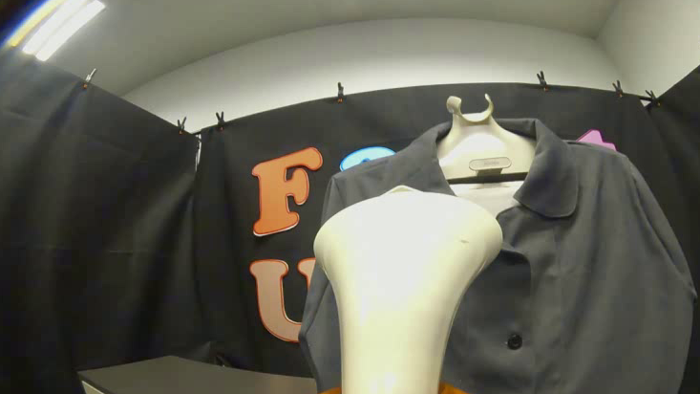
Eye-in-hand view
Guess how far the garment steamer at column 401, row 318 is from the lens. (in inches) Around 4.1 inches.
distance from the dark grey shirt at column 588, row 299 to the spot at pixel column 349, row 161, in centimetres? 94.6 centimetres or so.
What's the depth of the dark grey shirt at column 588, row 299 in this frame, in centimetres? The depth is 22.8 centimetres.
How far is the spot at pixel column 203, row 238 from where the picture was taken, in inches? Roughly 47.5 inches.
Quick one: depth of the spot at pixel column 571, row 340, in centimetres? The camera is 21.4 centimetres from the spot at pixel column 571, row 340.
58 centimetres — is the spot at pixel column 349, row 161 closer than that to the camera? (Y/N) N.
